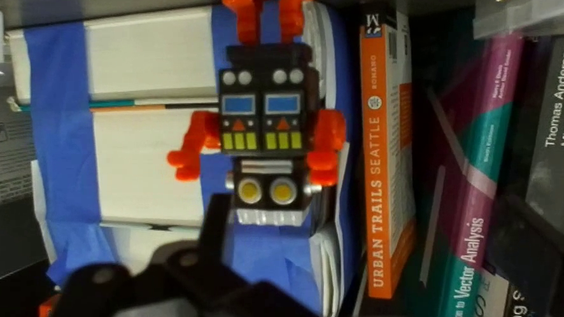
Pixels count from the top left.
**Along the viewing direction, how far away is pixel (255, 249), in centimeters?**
I'd say 25.8 centimeters.

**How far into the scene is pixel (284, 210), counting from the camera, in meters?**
0.174 meters, roughly.

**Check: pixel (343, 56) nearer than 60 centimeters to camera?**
yes

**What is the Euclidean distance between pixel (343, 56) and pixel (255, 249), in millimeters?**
~119 millimeters

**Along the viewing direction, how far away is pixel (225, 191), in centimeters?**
Roughly 25.9 centimeters from the viewpoint.

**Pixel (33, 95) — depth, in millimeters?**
I'd say 295 millimeters.

